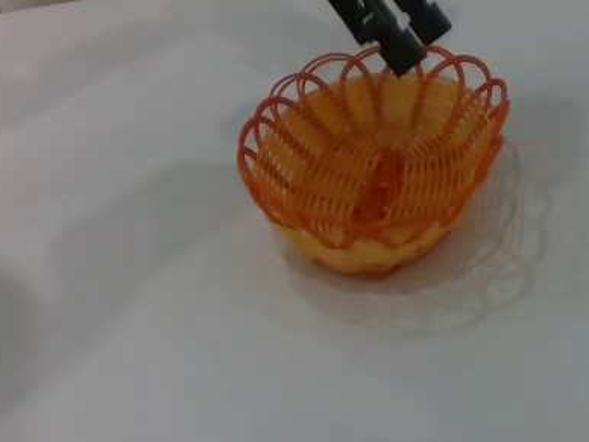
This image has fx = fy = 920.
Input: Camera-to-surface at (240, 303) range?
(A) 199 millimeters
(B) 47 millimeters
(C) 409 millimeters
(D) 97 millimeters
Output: (C)
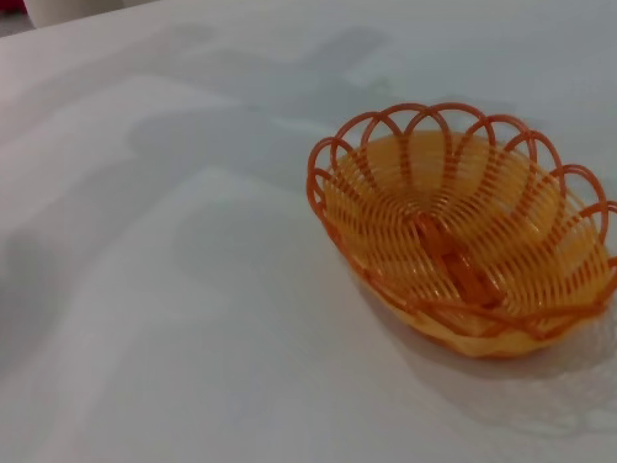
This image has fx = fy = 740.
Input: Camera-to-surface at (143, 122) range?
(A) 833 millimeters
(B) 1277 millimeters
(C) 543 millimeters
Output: (C)
